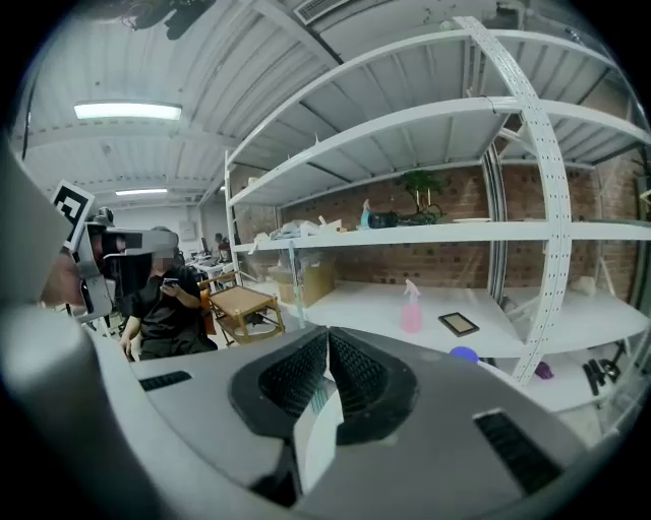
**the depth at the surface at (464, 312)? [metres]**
around 0.584 metres

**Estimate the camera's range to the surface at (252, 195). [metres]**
around 1.147 metres

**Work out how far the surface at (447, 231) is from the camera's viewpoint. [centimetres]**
around 40.0 centimetres

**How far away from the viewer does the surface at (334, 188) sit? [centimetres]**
around 125.1 centimetres

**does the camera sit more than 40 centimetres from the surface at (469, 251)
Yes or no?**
yes

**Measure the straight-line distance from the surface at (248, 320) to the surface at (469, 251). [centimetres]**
around 166.1 centimetres

